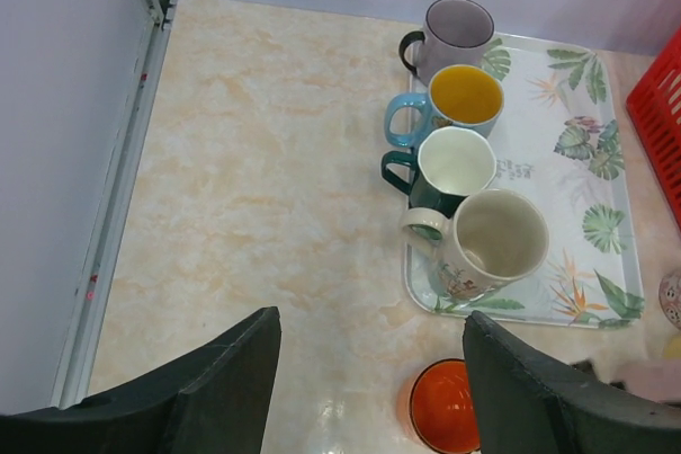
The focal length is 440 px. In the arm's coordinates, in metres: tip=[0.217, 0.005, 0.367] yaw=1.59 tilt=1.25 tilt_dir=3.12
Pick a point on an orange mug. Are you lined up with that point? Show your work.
Orange mug: at (436, 411)
Spot straight below the gripper: (327, 402)
Offset right in the picture ≈ 0.116 m
Offset up in the picture ≈ -0.009 m
Picture right, in the arm's axes = (cos(yaw), sin(yaw)) = (cos(1.59), sin(1.59)) = (-0.019, 1.000)
Picture up, in the arm's axes = (-sin(yaw), cos(yaw)) = (-1.000, -0.019)
Move = offset right × picture right + offset up × picture up = 0.116 × (-0.019, 1.000) + (-0.009) × (-1.000, -0.019) = (0.007, 0.116) m
Goal = tip + move = (0.217, 0.005) + (0.007, 0.116) = (0.224, 0.121) m
Length of the move = √(0.007² + 0.116²) = 0.116 m
Lined up (within 0.02 m)? 0.116 ≥ 0.02, so no
